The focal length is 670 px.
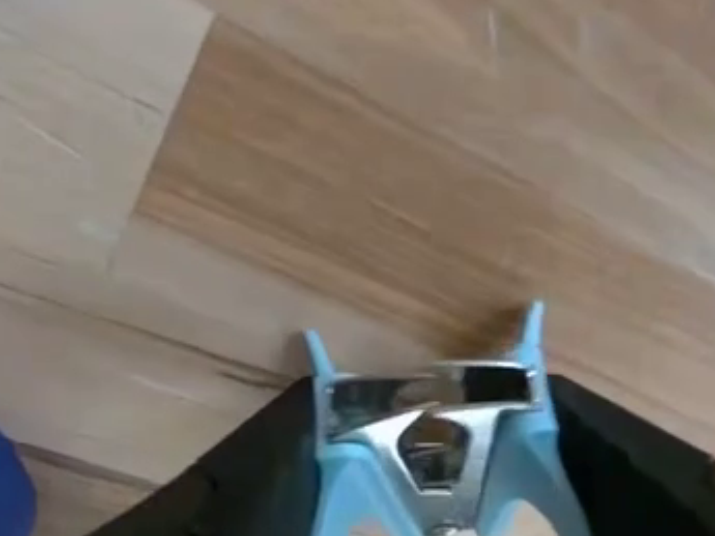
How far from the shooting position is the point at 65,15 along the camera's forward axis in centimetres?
8.8

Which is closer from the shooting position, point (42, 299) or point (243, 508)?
point (243, 508)

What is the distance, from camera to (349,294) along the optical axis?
0.11m

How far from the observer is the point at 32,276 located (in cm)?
11.2

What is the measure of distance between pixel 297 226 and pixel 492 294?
0.04 meters

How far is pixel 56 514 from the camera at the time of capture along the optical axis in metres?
0.15

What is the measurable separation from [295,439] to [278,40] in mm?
52

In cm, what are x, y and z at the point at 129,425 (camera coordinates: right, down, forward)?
(-4.5, 3.1, 13.3)

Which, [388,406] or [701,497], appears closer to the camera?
[701,497]

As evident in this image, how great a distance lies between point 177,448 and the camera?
0.14 metres

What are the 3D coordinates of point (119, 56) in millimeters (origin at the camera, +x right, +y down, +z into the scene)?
(-32, -28, 91)

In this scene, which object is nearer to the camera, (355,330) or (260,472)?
(260,472)

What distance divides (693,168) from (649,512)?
0.05m

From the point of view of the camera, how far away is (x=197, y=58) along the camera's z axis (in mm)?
91

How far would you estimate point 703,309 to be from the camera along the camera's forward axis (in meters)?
0.11

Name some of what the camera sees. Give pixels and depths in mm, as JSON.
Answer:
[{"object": "table", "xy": [573, 141], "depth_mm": 97}, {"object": "blue staple remover", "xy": [423, 445], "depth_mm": 97}]

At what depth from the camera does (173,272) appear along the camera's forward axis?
11.1 centimetres

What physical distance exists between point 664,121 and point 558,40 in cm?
2.0
